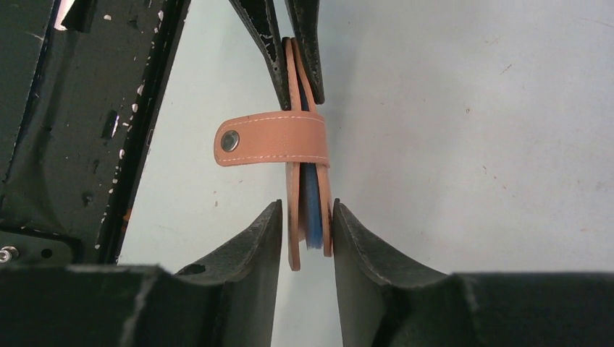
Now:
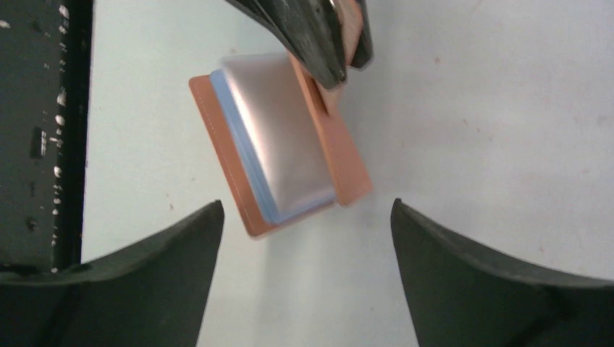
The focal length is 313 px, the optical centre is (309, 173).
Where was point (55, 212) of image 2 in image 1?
[111, 191]
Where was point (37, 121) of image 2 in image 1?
[115, 105]
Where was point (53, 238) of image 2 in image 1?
[104, 215]
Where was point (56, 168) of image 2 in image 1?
[121, 151]
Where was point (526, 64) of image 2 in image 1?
[541, 126]
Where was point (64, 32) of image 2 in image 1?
[157, 32]
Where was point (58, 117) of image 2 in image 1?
[134, 105]
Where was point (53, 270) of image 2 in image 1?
[97, 247]
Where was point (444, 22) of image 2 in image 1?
[477, 78]
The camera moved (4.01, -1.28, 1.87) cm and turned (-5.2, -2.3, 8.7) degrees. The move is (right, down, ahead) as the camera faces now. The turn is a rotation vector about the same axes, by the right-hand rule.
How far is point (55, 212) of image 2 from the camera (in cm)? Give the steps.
Same point in image 1: (111, 191)
Lens distortion: small
Without the rotation = (111, 191) rotated by (5.2, 2.3, -8.7) degrees = (132, 191)
Shift in x = 132 − 55 = 77 px
Pixels from centre = 132 − 309 = -177 px
Depth = (focal length × move right − pixels from centre × move ahead) ÷ shift = (313 × 4.01 − (-177) × 1.87) ÷ 77 = (1255.13 − (-330.99)) ÷ 77 = 1586.12 ÷ 77 = 20.6 cm
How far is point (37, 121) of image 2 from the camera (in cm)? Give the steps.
Same point in image 1: (115, 105)
Lens distortion: small
Without the rotation = (115, 105) rotated by (5.2, 2.3, -8.7) degrees = (118, 106)
Shift in x = 118 − 37 = 81 px
Pixels from centre = 118 − 309 = -191 px
Depth = (focal length × move right − pixels from centre × move ahead) ÷ shift = (313 × 4.01 − (-191) × 1.87) ÷ 81 = (1255.13 − (-357.17)) ÷ 81 = 1612.3 ÷ 81 = 19.9 cm
